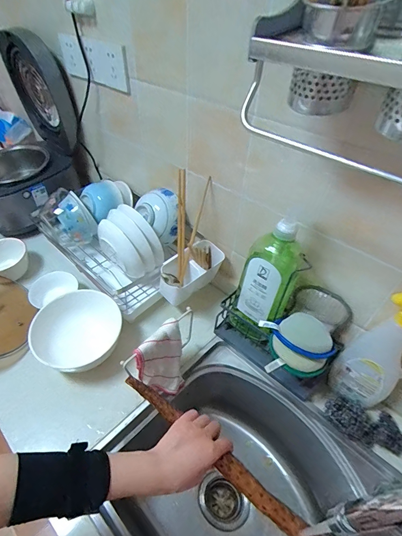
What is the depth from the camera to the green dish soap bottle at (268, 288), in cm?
59.6
